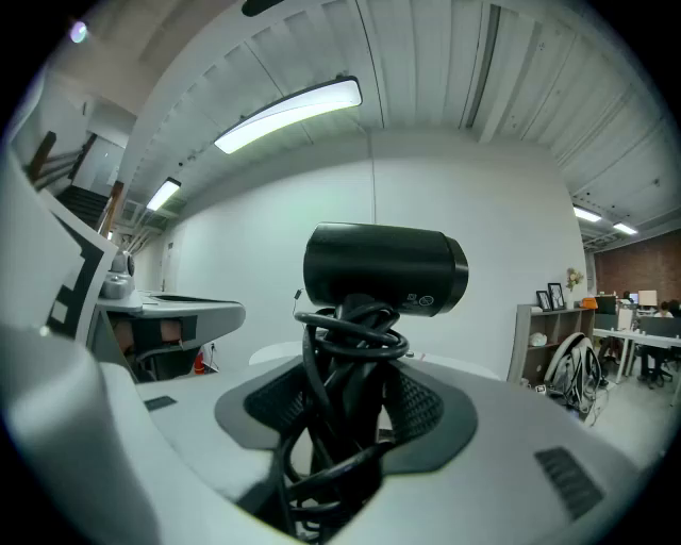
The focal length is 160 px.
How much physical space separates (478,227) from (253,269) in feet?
5.974

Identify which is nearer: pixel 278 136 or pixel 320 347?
pixel 320 347

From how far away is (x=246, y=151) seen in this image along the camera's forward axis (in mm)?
1305

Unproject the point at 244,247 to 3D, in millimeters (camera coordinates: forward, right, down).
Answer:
(1451, -982, -254)

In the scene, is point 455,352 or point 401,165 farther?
point 401,165

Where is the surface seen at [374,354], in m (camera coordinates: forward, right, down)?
(0.083, 0.017, 0.046)

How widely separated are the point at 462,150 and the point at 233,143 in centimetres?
169.9

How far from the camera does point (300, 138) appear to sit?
4.089 ft

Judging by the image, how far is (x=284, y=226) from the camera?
130.9 centimetres

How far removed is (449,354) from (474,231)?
2.671 ft

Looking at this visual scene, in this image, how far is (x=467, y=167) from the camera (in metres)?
0.894

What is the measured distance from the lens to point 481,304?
815 millimetres

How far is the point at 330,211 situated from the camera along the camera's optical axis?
3.891 feet

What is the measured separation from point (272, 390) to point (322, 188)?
1.389 meters

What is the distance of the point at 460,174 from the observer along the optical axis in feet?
2.990

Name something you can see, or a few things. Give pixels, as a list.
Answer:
- cord [350,329]

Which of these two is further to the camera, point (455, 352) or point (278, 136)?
point (278, 136)

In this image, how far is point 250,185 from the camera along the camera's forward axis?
152.8cm
